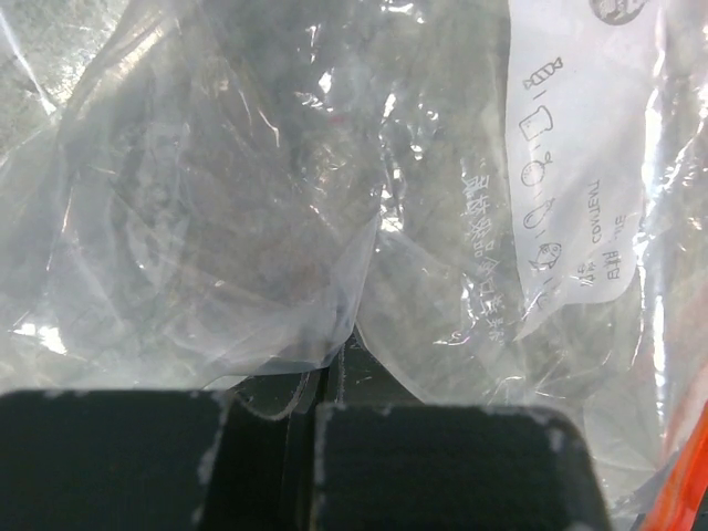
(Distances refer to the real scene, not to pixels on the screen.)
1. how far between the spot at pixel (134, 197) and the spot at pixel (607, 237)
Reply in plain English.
The 3D distance between the spot at pixel (134, 197) and the spot at pixel (607, 237) comes to 165 mm.
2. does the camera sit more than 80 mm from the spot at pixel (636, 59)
Yep
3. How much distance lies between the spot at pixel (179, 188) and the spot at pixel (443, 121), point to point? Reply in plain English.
The 3D distance between the spot at pixel (179, 188) and the spot at pixel (443, 121) comes to 79 mm.
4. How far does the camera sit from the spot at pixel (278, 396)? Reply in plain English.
The picture puts the spot at pixel (278, 396) at a depth of 76 mm.
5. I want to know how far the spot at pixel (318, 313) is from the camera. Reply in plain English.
From the viewpoint of this photo, the spot at pixel (318, 313) is 143 mm away.
